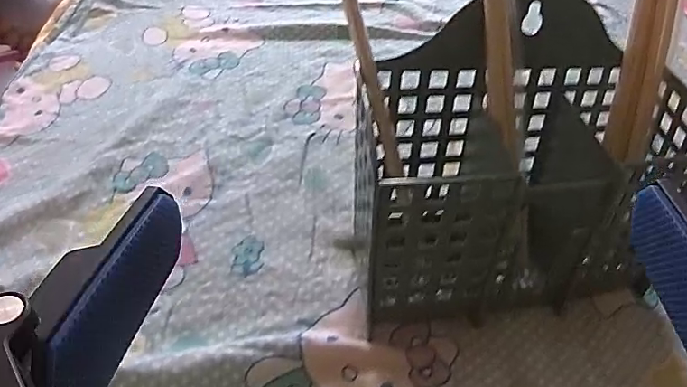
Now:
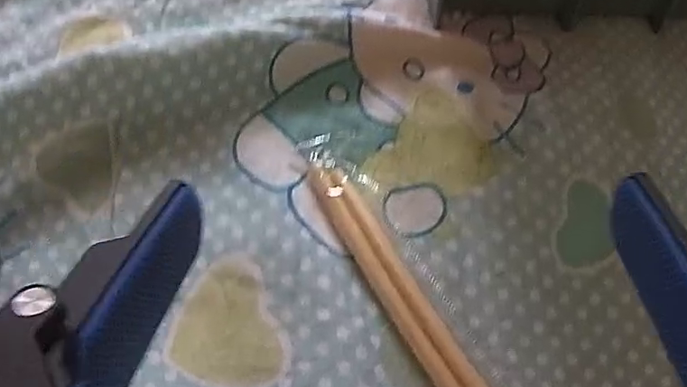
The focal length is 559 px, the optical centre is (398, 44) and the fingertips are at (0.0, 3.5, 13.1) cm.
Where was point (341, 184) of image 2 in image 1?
out of view
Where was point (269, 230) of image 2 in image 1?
out of view
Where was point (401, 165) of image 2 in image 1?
out of view
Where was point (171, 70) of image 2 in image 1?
[175, 381]
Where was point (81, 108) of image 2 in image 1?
out of view
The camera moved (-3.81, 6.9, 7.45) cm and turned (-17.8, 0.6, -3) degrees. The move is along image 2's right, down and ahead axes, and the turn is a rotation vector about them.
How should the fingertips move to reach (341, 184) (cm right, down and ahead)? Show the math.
Same point in image 1: out of view, so can't triangulate
Depth ≈ 16.1 cm
Right of the camera = (x − centre x) × depth ÷ focal length = (341 − 398) × 16.1 ÷ 559 = -1.6 cm
Down from the camera = (y − centre y) × depth ÷ focal length = (184 − 44) × 16.1 ÷ 559 = 4.0 cm
From the fingertips = (right, down, depth) − fingertips = (-1.6, 4.0, 16.1) − (0.0, 3.5, 13.1) = (-1.6, 0.5, 3.0) cm
Would the fingertips close on that exact spot? no
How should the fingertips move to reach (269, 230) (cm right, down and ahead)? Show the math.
Same point in image 1: out of view, so can't triangulate
Depth ≈ 14.7 cm
Right of the camera ≈ -3.6 cm
Down from the camera ≈ 5.2 cm
From the fingertips = (right, down, depth) − fingertips = (-3.6, 5.2, 14.7) − (0.0, 3.5, 13.1) = (-3.6, 1.7, 1.6) cm
Would the fingertips close on that exact spot? no
